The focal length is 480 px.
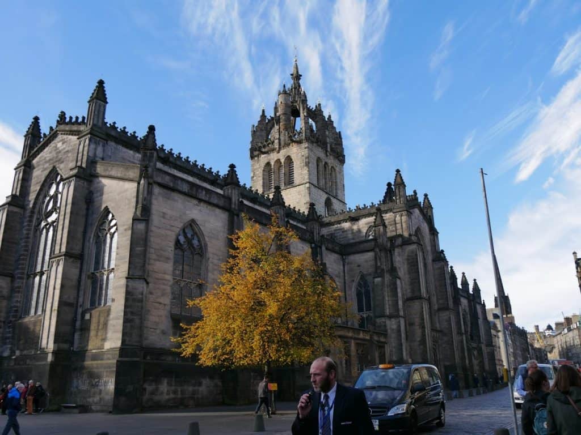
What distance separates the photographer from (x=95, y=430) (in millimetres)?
13508

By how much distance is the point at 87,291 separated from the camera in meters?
22.2

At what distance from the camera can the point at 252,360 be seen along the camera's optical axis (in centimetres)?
1889

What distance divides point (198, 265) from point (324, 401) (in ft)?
70.9

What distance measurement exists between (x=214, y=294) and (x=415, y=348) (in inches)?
852

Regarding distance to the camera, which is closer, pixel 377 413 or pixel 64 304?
pixel 377 413

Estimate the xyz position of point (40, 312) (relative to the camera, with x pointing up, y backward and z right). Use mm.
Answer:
(-4769, -23875, -12569)

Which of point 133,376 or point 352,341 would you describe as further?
point 352,341

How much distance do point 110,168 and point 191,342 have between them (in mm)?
9854

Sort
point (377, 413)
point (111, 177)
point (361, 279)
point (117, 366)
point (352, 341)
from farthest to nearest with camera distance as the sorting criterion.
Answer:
point (361, 279) > point (352, 341) > point (111, 177) > point (117, 366) > point (377, 413)

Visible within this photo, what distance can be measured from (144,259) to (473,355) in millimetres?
40999

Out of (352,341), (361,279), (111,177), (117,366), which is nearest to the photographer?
(117,366)

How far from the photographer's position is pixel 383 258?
1508 inches

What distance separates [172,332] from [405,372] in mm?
12581

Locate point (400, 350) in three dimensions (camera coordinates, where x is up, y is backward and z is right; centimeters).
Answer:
(-980, -3503, 808)

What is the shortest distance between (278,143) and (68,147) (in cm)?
3367

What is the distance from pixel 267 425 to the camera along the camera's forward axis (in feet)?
48.6

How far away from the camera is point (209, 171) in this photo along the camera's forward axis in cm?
3647

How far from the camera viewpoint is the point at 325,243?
39312mm

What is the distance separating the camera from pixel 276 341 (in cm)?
1864

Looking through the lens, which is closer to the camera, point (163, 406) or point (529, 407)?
point (529, 407)

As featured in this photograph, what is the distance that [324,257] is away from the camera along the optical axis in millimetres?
38469

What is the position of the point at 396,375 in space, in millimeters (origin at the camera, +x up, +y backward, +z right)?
(-4382, -13148, 2924)
